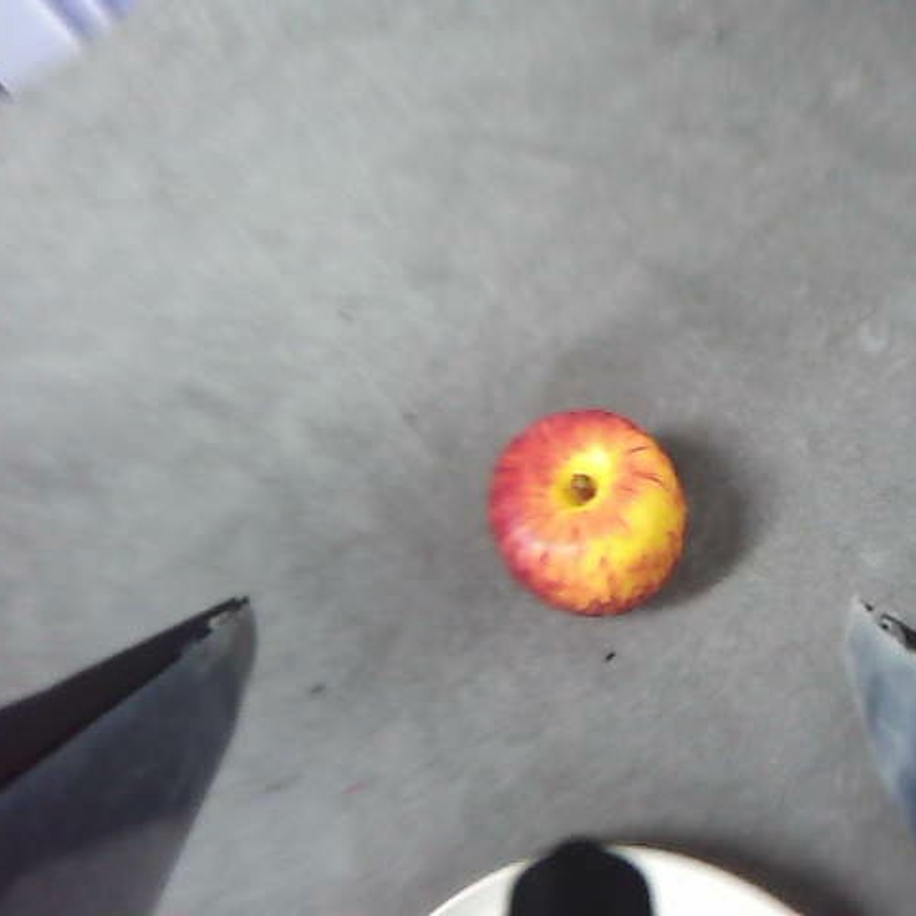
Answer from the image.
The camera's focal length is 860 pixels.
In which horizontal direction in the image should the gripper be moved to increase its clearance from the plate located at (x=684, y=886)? Left.
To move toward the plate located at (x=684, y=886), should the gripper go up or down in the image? Down.
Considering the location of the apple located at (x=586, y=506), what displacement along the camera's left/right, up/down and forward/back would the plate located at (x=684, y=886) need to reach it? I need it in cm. Left by 3.1 cm, up by 12.1 cm and forward by 0.4 cm.
